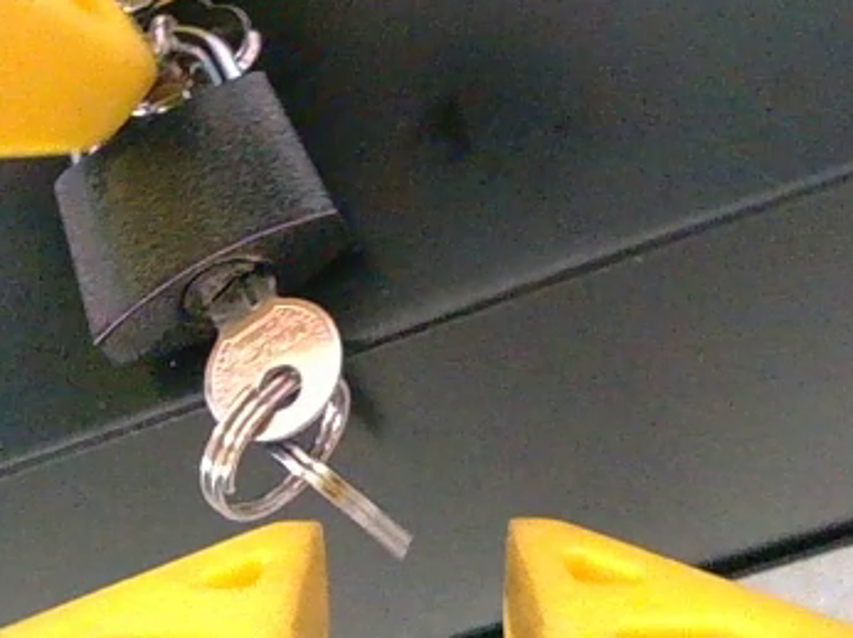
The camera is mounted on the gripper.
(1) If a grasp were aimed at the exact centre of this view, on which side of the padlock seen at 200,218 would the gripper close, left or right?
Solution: right
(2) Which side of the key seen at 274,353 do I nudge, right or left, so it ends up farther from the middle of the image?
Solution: right
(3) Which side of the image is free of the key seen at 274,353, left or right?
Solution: right
